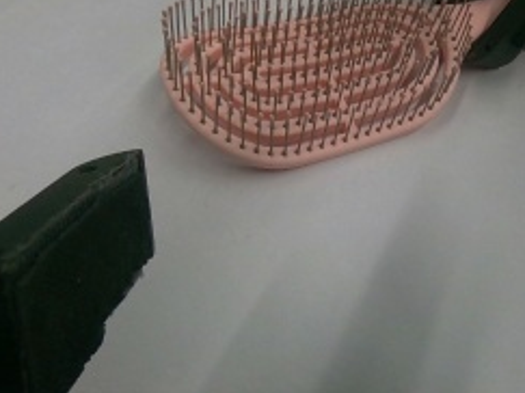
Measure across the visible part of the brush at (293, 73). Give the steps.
Actual size: about 12.2 cm
Edges: (169, 92), (467, 49)
Apparent size = sqrt((467 - 169)^2 + (92 - 49)^2) = 301 px
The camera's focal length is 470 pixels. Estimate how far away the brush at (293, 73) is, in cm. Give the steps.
Depth = focal length * actual size / apparent size = 470 * 12.2 / 301 = 19.0 cm
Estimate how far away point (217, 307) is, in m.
0.139
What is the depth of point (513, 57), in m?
0.207
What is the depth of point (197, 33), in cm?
18.2
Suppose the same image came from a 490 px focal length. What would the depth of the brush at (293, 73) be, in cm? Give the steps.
Depth = focal length * actual size / apparent size = 490 * 12.2 / 301 = 19.9 cm
